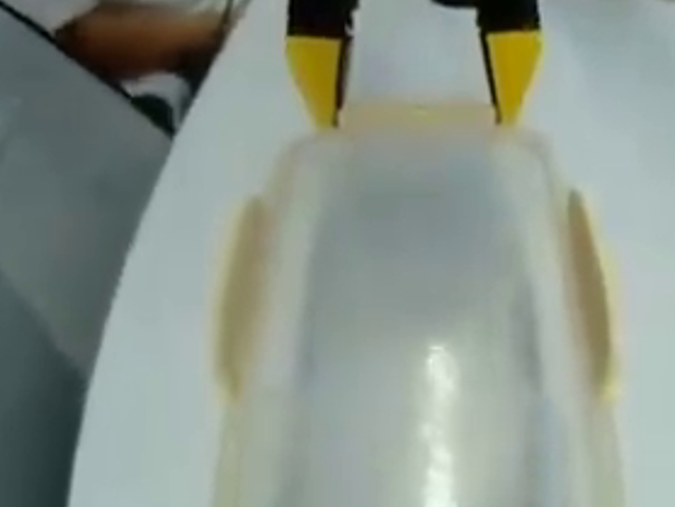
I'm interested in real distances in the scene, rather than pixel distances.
How far off is the spot at pixel (x=66, y=98) from the spot at pixel (x=210, y=190)?

Roughly 13.3 centimeters.

What's the distance from my viewpoint to the spot at pixel (x=66, y=98)?

Roughly 32.0 centimeters.

Estimate the camera's range to the spot at pixel (x=581, y=61).

Roughly 37.8 centimeters.

i need the depth for the spot at pixel (x=627, y=163)

Roughly 29.6 centimeters.

Depth check: which is nearer the camera, the spot at pixel (x=100, y=377) or the spot at pixel (x=210, y=190)?

The spot at pixel (x=100, y=377).

